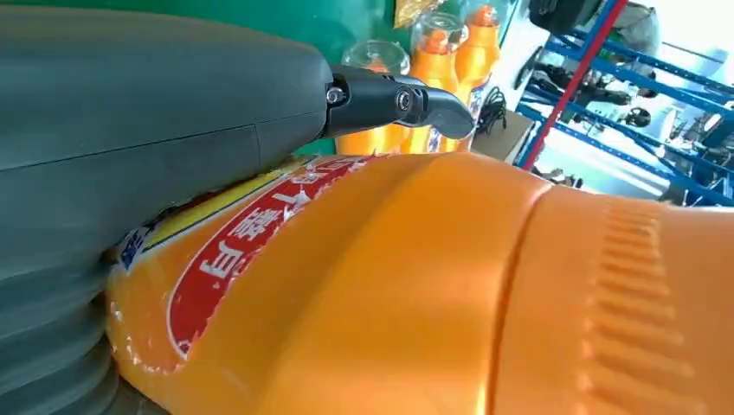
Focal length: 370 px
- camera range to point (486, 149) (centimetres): 99
